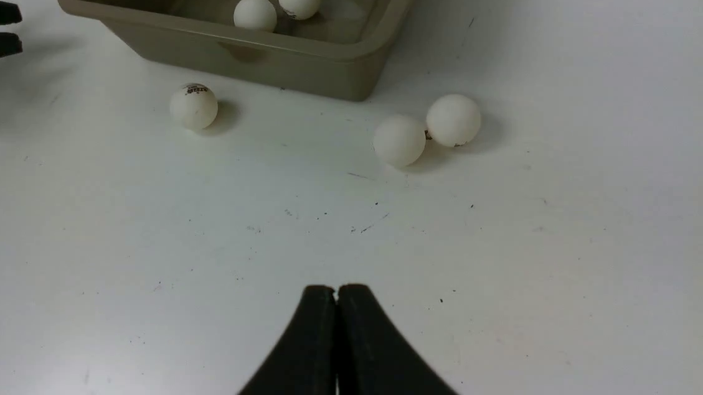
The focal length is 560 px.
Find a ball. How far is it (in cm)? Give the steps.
Position in the image: (452, 116)
Opposite edges: (428, 128), (480, 111)
Span in pixels = √((480 - 428)² + (128 - 111)²) = 55 px
Real span ≈ 3.9 cm
Distance = focal length × real span / span in pixels = 560 × 3.9 / 55 = 39.7 cm
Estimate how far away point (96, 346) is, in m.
0.412
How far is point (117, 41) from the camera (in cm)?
59.1
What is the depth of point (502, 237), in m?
0.398
